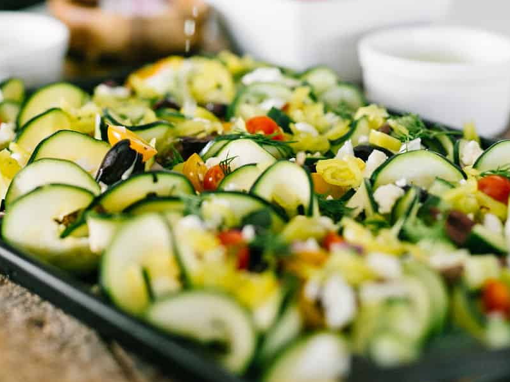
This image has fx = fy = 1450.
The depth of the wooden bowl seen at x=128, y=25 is 1.00 metres.
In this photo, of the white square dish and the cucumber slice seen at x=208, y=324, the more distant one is the white square dish.
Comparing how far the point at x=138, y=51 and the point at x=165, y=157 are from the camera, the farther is the point at x=138, y=51.
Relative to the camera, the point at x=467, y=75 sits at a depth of 0.85 metres.
